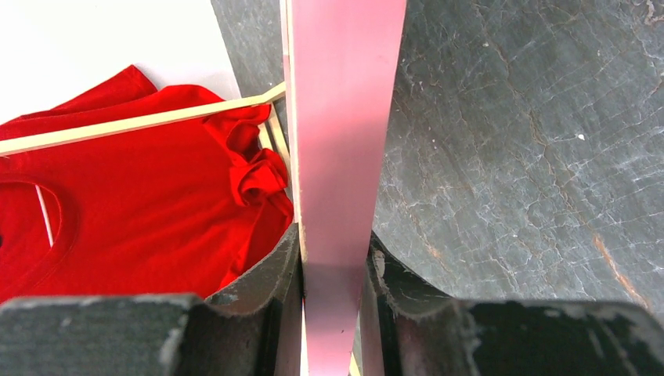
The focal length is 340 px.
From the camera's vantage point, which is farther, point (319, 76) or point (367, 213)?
point (367, 213)

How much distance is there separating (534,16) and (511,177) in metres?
0.130

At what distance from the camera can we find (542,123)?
0.270m

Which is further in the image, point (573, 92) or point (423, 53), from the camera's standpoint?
point (423, 53)

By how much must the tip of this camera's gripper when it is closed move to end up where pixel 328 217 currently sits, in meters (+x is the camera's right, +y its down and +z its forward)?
(0.000, -0.011, -0.056)

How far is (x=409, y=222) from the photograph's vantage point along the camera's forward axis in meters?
0.419

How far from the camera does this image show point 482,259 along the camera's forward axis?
0.353 meters

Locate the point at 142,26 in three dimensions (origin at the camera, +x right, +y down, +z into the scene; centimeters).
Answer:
(-34.8, -29.1, 59.9)

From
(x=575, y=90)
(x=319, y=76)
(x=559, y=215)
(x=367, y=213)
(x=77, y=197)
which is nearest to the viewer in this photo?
(x=319, y=76)

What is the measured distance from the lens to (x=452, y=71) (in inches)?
12.45

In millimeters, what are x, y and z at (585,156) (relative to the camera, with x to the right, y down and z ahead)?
(188, -25, 254)

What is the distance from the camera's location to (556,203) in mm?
281

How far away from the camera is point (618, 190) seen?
0.245 m

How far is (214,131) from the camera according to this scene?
518mm

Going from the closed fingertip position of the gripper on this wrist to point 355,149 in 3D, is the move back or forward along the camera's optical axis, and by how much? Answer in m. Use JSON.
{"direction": "back", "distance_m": 0.068}

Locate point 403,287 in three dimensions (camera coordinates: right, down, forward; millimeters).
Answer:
(16, 24, 81)

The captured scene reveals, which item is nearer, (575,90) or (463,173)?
(575,90)

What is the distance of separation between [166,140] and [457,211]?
1.418ft

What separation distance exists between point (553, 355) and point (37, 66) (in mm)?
709

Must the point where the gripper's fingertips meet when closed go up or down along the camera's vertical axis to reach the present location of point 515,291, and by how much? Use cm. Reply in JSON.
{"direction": "down", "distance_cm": 8.3}

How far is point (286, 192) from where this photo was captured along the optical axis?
0.546 metres

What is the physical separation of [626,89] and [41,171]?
1.993 ft

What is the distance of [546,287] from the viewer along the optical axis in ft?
1.011

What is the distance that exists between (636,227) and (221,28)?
0.688m

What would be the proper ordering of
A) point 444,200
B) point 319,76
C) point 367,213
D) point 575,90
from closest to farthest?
point 319,76
point 367,213
point 575,90
point 444,200

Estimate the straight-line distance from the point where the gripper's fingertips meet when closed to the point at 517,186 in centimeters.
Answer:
22.5

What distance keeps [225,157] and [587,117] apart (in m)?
0.487
